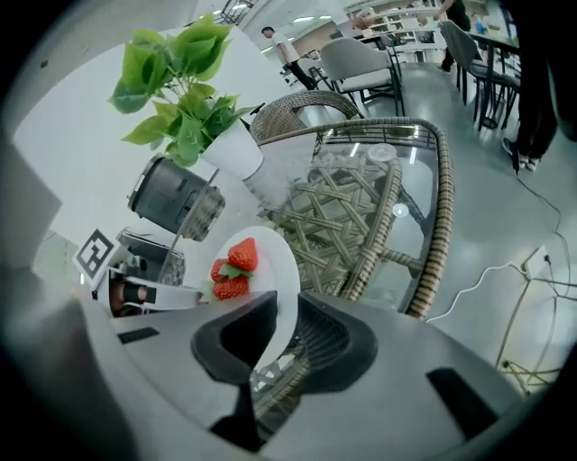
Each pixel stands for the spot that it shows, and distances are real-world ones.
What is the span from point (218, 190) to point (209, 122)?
23.6cm

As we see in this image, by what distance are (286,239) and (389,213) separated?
11.0cm

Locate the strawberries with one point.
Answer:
(235, 262)

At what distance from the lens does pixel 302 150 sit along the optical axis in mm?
212

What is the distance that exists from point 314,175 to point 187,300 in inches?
8.96

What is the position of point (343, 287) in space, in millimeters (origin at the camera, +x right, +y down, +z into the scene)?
(46, 49, 102)

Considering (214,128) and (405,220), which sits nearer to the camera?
(405,220)

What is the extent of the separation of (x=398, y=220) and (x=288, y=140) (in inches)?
9.89

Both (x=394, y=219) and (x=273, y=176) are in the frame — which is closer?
(x=394, y=219)

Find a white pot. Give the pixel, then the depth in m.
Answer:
(233, 149), 0.212 m

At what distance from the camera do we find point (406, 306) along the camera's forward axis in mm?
68

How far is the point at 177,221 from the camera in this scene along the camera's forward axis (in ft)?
3.31

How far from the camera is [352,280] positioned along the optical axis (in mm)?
100

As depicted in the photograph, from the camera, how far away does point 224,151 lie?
0.21 m

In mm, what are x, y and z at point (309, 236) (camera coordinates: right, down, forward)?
(23, 8, 143)

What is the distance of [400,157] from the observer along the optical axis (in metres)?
0.11

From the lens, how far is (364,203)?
0.12 m

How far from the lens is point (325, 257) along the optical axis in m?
0.12

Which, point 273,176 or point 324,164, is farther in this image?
point 273,176

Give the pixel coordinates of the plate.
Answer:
(271, 257)
